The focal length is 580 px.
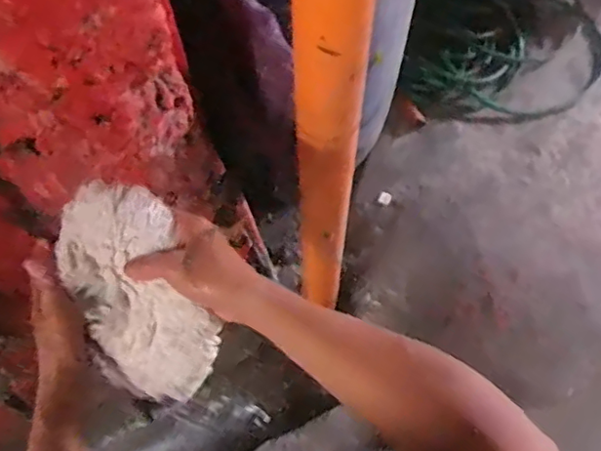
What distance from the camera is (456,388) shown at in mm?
401

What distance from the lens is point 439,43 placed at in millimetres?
1625

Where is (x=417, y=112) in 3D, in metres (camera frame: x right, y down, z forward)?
(0.312, -0.301, 1.537)

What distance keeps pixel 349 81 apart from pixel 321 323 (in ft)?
0.925

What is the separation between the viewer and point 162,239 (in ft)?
1.798

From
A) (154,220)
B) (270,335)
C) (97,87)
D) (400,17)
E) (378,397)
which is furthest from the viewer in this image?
(400,17)

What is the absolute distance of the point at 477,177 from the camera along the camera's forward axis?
4.690ft

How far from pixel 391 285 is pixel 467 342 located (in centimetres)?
23.5

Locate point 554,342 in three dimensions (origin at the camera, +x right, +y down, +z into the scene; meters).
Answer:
(0.628, 0.288, 1.410)

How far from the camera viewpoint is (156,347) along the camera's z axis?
22.81 inches

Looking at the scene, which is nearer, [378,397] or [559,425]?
[378,397]

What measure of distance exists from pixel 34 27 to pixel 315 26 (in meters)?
0.254

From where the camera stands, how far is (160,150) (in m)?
0.757

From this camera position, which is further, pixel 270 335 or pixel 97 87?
pixel 97 87

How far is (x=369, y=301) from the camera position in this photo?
1.501m

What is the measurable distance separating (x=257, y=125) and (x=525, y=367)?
0.879 metres

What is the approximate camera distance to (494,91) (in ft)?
5.141

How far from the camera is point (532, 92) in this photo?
5.108ft

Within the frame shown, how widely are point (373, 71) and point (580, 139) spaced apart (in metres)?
0.696

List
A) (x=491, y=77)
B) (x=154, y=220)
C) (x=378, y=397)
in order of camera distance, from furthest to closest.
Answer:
(x=491, y=77) > (x=154, y=220) > (x=378, y=397)

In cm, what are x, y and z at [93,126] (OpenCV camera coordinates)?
(-23.6, -11.3, 67.1)

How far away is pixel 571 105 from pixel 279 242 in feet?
2.859
